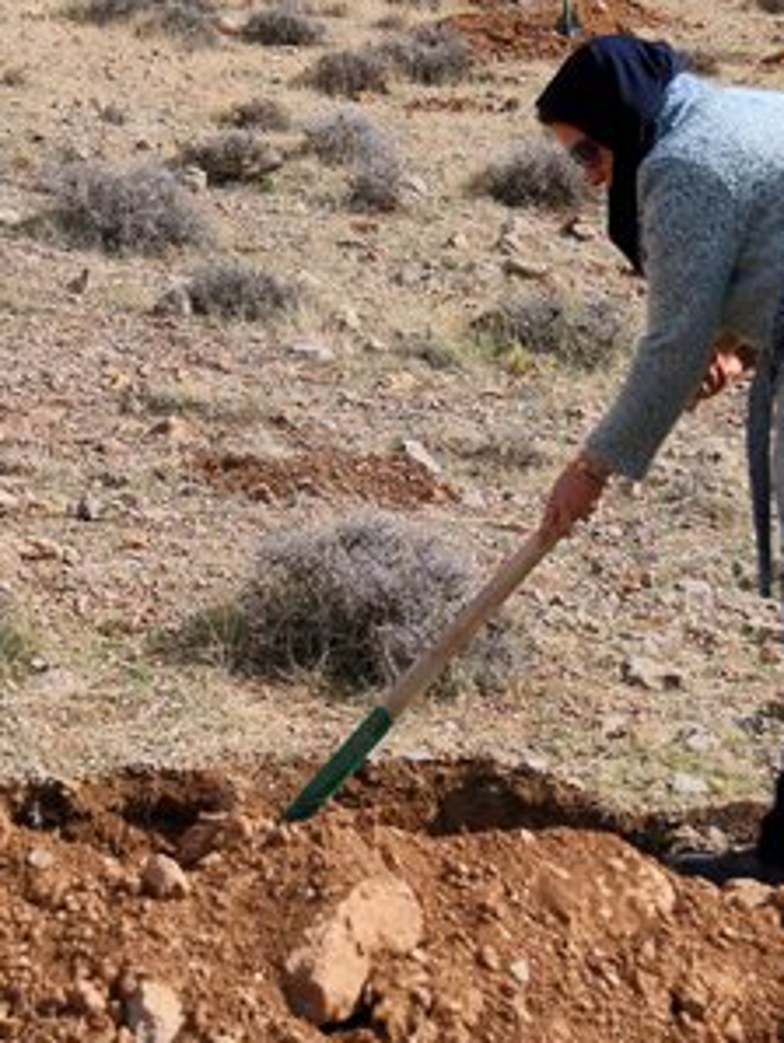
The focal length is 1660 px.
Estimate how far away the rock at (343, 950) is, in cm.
268.4
